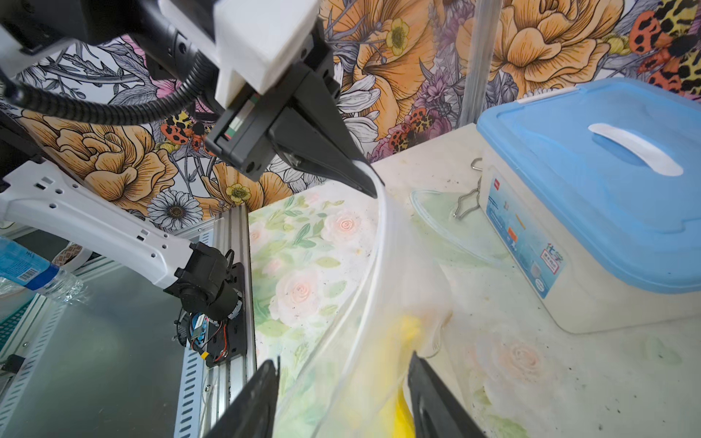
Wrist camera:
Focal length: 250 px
Q: Please report the distance between the lens and the spot at (53,60). Report lengths in centimeters. Round it. Number only.
A: 42
Q: What's the 3D distance the spot at (611,246) to the spot at (428,228)? Report lengths in centimeters. Round it. Number only.
A: 29
Q: How far into the scene is the spot at (354,55), counting from the camera? Report lengths in centimeters. Round it. Number only.
A: 56
Q: distance from the spot at (53,60) to the spot at (600,325)? Report lengths in centimeters. Round it. Number only.
A: 92
Q: Roughly how far is the spot at (417,228) from the spot at (367,141) in the actual scene? Report lengths in centimeters. Round it. Number only.
A: 31
